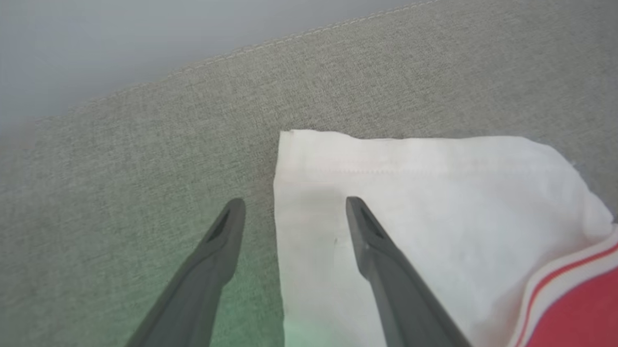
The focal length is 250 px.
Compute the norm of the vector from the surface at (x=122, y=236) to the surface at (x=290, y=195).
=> about 7.9 cm
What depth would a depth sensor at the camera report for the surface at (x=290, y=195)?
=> about 11.7 cm
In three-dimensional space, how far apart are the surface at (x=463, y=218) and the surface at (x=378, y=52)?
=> about 10.6 cm
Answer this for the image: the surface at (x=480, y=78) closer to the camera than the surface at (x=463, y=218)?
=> no
